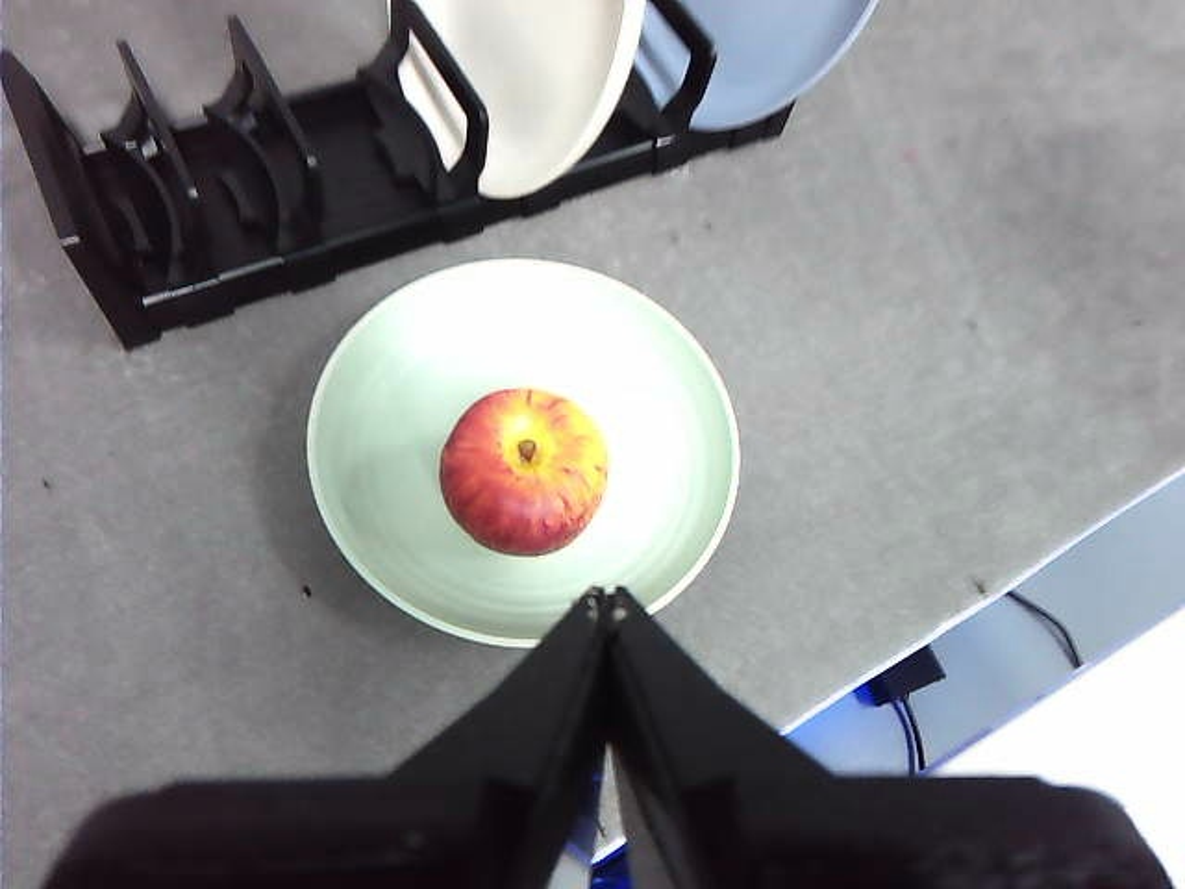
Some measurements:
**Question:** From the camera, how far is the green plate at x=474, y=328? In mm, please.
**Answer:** 430 millimeters.

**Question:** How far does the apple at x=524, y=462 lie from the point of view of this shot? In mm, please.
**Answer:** 339 millimeters.

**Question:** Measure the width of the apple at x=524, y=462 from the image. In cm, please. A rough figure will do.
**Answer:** 7 centimeters.

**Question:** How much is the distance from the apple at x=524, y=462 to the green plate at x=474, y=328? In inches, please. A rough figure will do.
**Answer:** 5 inches.

